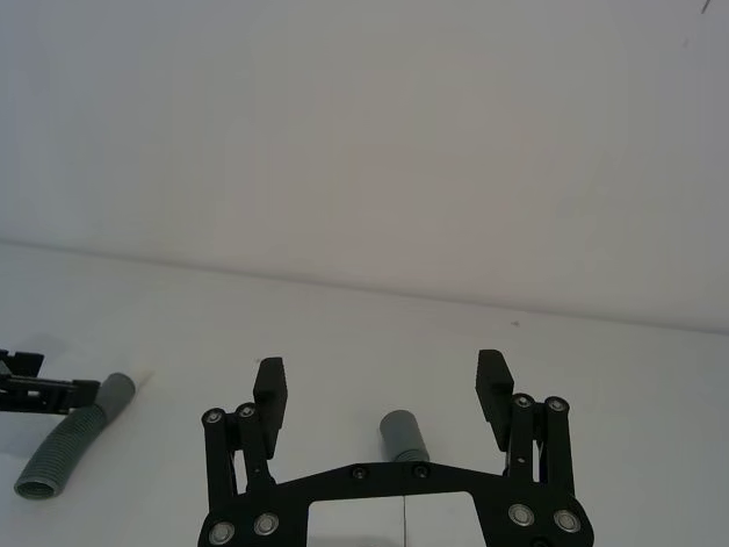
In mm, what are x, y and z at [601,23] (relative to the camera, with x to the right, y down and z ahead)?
(211, -222, 401)

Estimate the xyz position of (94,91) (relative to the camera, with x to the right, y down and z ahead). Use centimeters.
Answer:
(-29.1, -19.6, 48.7)

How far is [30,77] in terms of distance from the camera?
0.487m

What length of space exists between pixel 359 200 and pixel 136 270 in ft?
0.943

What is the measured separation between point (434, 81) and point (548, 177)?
0.154 metres

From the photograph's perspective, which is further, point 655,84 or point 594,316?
point 594,316

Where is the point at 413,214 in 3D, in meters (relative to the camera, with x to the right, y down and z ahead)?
(0.056, -0.067, 0.514)

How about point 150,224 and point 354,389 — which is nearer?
point 354,389

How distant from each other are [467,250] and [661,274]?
0.220m

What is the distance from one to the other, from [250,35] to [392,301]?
1.021ft

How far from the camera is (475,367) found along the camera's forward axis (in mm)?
434

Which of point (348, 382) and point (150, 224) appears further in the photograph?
point (150, 224)

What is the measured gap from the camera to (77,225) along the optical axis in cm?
58.1

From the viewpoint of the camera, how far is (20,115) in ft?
1.677

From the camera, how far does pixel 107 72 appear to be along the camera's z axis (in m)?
0.475

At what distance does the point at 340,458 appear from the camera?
33.9cm

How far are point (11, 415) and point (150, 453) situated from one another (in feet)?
0.409

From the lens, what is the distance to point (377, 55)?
1.428ft

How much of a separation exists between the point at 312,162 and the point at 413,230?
0.137m

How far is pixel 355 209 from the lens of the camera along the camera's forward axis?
0.521 meters

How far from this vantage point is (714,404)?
1.335 feet
